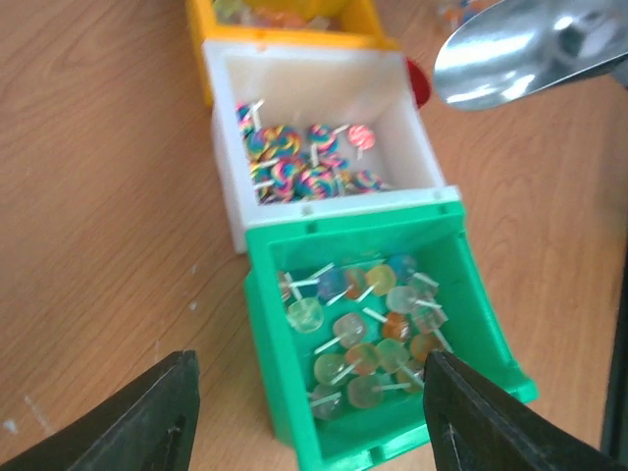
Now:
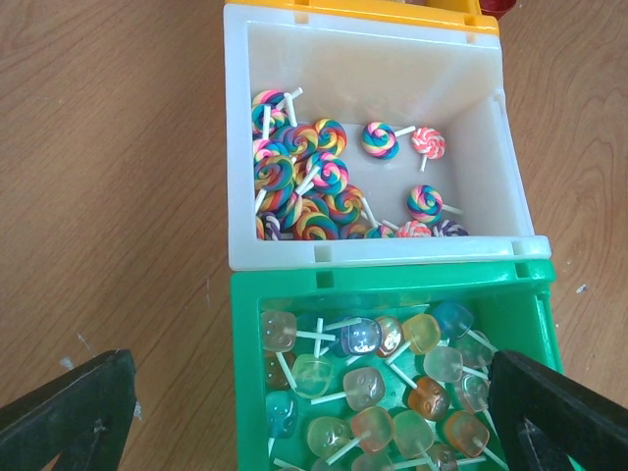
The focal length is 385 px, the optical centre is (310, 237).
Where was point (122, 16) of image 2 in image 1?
[93, 97]
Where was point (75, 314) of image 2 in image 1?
[23, 376]
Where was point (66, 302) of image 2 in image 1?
[15, 364]
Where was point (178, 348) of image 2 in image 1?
hidden
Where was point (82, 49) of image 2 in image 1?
[53, 126]
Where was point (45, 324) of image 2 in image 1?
out of view
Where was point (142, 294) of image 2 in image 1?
[93, 356]
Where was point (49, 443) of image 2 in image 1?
on the gripper
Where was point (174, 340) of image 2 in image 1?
hidden
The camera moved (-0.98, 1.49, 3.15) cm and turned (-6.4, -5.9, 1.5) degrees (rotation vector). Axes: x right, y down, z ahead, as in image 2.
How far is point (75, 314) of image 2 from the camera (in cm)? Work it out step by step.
In image 1: (23, 376)
Lens distortion: small
With the camera's turn undone = (23, 376) rotated by (6.4, 5.9, -1.5) degrees = (91, 328)
Disparity in x = 91 − 75 = 16 px
Pixels from centre = 91 − 310 = -219 px
Depth = (focal length × move right − pixels from centre × move ahead) ÷ disparity = (385 × (-0.98) − (-219) × 3.15) ÷ 16 = (-377.3 − (-689.85)) ÷ 16 = 312.55 ÷ 16 = 19.5 cm
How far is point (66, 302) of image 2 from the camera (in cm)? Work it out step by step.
In image 1: (15, 364)
Lens distortion: small
With the camera's turn undone = (15, 364) rotated by (6.4, 5.9, -1.5) degrees = (83, 317)
Disparity in x = 83 − 66 = 17 px
Pixels from centre = 83 − 310 = -227 px
Depth = (focal length × move right − pixels from centre × move ahead) ÷ disparity = (385 × (-0.98) − (-227) × 3.15) ÷ 17 = (-377.3 − (-715.05)) ÷ 17 = 337.75 ÷ 17 = 19.9 cm
